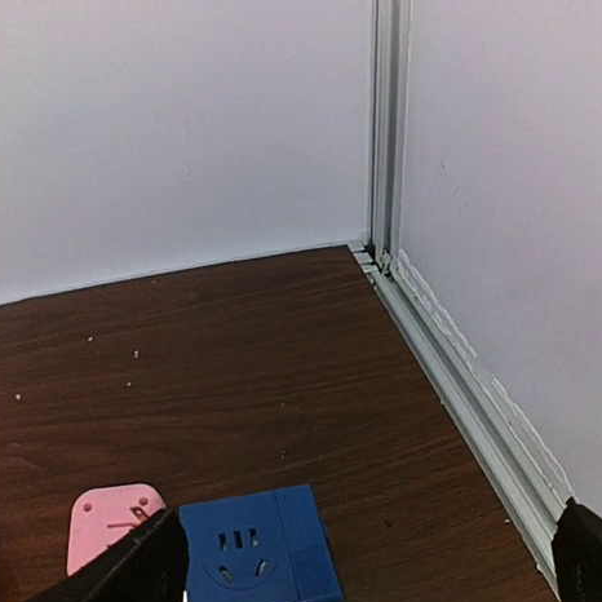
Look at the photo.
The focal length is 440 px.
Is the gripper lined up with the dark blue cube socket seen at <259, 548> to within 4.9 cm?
no
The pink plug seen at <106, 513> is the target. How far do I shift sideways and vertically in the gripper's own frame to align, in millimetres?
left: 143 mm; down: 94 mm
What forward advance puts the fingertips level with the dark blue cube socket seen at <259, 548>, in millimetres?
~36 mm
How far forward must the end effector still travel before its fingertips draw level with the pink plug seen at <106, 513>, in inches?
~2.7 in
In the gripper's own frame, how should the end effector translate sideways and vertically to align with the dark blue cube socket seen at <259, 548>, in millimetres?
left: 42 mm; down: 58 mm
